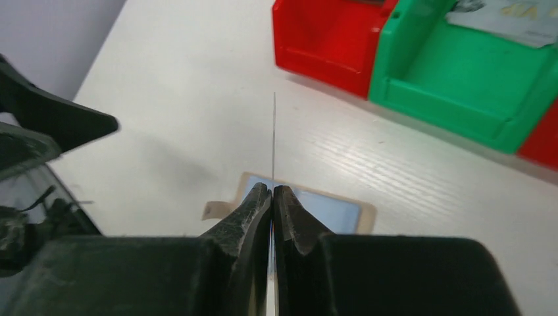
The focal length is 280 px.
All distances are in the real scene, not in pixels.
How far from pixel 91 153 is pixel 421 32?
1.821ft

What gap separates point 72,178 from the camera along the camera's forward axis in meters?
0.534

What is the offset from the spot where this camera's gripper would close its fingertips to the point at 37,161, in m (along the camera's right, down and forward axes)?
(-0.141, -0.015, 0.019)

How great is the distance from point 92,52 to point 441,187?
2.377ft

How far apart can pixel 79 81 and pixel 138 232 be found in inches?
17.02

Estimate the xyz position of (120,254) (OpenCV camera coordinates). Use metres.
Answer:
(-0.018, 0.011, 0.032)

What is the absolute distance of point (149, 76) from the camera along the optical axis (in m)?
0.494

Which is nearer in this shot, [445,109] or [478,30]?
[445,109]

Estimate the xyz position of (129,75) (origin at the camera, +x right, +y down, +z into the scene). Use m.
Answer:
(-0.274, -0.151, 0.524)

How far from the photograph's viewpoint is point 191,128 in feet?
1.350

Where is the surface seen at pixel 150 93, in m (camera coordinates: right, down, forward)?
(-0.215, -0.108, 0.481)

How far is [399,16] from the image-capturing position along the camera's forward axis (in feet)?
0.742

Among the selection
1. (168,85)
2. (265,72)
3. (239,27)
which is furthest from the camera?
(168,85)

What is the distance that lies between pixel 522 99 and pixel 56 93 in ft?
2.579

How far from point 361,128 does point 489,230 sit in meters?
0.140

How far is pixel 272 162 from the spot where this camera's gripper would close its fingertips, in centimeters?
18.5

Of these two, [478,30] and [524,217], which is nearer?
[524,217]

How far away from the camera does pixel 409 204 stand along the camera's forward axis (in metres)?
0.257

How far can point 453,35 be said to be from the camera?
27.1 cm

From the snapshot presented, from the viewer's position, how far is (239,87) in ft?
1.269

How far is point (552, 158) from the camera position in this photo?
200 millimetres

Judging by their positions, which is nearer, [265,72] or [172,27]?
[265,72]

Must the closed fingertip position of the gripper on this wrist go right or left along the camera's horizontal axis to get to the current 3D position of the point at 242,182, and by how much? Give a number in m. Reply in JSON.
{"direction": "left", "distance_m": 0.039}

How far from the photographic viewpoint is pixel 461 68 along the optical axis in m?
0.261

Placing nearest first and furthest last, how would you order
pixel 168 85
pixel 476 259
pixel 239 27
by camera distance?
pixel 476 259, pixel 239 27, pixel 168 85

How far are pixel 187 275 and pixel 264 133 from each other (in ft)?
1.045

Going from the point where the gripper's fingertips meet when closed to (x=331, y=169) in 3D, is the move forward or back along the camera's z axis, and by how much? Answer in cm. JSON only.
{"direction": "forward", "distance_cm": 15.0}
